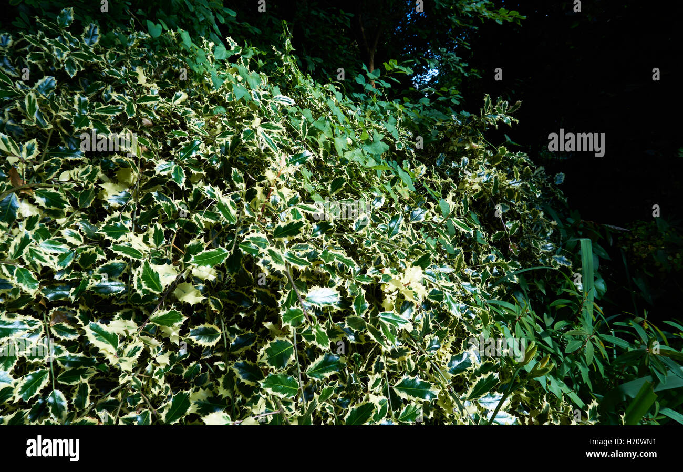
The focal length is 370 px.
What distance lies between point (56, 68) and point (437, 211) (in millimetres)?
1716

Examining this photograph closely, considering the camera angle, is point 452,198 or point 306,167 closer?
point 306,167

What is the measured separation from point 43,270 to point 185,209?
362 millimetres

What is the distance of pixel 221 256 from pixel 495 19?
173 inches

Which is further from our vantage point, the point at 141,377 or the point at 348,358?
the point at 348,358

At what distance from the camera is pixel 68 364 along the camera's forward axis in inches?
31.9

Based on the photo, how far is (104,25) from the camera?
197 centimetres

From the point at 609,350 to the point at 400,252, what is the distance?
177cm

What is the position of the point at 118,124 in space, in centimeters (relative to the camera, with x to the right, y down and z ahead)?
(-73, -36, 122)

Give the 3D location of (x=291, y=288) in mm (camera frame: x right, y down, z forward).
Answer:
(-128, 135, 950)

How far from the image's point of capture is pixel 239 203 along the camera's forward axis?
1.08 metres

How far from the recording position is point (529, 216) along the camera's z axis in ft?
8.15

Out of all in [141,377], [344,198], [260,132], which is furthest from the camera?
[344,198]

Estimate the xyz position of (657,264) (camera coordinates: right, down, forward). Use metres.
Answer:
(2.30, 0.20, 2.71)

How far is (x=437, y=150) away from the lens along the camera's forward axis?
2.73 meters

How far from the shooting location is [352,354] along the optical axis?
3.38ft

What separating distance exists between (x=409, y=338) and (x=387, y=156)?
150cm

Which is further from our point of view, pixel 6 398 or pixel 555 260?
pixel 555 260

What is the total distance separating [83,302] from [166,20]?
5.87 ft

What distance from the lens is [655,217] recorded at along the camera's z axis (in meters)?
2.88

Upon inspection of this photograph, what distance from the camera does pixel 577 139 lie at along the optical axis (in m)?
3.56

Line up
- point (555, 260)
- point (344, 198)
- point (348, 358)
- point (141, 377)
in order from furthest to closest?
point (555, 260) > point (344, 198) > point (348, 358) > point (141, 377)

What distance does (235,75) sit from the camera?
1621mm
